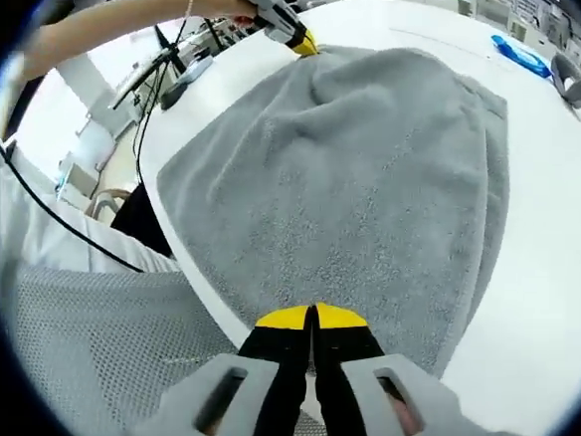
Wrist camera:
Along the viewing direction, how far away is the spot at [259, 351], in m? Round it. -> It's 0.07 m away.
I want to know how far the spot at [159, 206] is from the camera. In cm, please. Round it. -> Close to 24 cm.
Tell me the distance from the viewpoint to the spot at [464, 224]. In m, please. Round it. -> I'd estimate 0.12 m.
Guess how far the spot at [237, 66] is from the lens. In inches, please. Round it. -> Somewhere near 14 in.
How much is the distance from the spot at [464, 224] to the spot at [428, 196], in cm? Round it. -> 4 cm or so.
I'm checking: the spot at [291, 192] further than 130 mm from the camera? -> Yes
